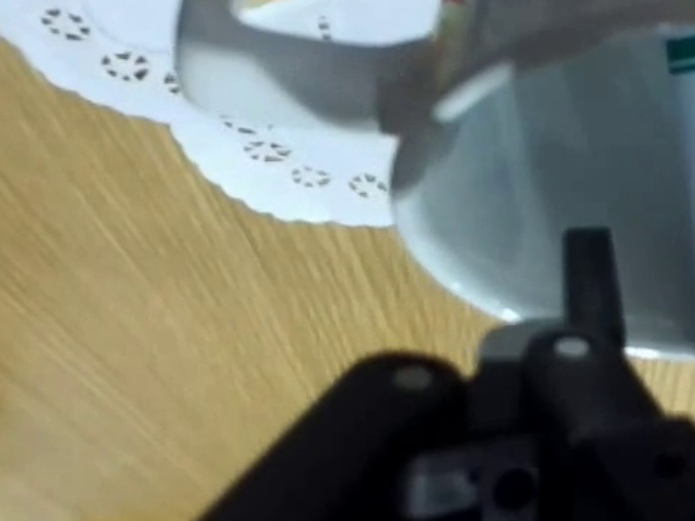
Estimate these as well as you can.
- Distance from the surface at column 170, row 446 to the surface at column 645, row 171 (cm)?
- About 44.0 centimeters apart.
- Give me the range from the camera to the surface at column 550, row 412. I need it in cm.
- Depth: 11.0 centimeters.
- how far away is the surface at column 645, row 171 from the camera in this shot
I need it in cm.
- Approximately 18.0 centimeters.
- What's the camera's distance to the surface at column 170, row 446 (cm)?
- I'd estimate 58.2 centimeters.
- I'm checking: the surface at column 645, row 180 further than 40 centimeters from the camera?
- no
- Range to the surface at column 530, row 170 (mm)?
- Close to 172 millimeters.
